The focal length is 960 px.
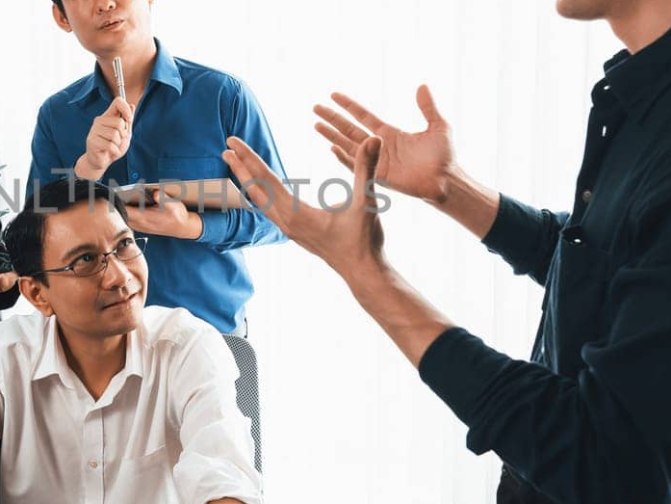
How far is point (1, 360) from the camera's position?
5.28 ft

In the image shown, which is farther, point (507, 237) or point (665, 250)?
point (507, 237)

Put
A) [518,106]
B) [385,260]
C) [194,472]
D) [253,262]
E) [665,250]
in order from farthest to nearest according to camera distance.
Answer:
[253,262], [518,106], [194,472], [385,260], [665,250]

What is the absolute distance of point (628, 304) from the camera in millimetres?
1020

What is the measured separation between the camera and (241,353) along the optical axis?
1798 mm

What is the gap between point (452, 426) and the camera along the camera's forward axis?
2.51 metres

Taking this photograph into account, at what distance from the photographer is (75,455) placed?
1.64 meters

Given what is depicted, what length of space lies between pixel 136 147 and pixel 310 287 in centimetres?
72

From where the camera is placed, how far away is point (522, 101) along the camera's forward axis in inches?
91.4

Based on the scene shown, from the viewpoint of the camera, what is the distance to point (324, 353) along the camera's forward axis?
281cm

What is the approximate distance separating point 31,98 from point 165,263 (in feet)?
4.81

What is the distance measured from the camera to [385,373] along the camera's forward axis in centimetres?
264

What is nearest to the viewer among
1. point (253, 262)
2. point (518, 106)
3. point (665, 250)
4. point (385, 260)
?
point (665, 250)

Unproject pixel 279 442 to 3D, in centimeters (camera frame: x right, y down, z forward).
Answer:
(-18, 57, 294)

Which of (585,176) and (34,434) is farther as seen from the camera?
(34,434)

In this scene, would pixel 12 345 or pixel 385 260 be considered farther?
pixel 12 345

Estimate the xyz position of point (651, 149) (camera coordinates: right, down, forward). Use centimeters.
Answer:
(35, -12, 116)

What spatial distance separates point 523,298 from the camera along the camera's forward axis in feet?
7.78

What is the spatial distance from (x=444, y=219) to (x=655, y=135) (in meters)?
1.30

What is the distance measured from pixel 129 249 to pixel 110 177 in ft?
2.27

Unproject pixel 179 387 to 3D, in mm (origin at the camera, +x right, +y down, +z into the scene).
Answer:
(-268, 232, 1634)

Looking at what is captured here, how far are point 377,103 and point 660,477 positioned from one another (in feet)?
5.40

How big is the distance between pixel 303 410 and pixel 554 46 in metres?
1.25
